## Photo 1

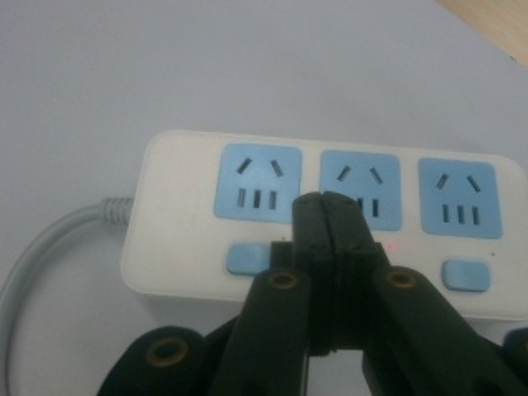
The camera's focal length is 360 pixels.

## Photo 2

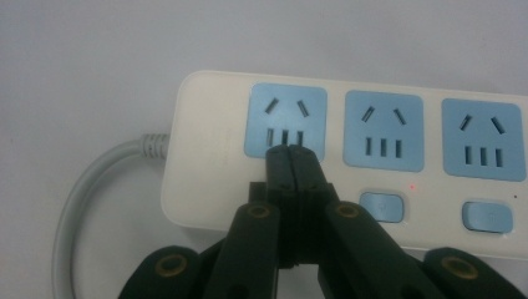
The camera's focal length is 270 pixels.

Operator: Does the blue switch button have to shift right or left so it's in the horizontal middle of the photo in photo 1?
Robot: Left.
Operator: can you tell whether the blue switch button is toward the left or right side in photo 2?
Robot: Right.
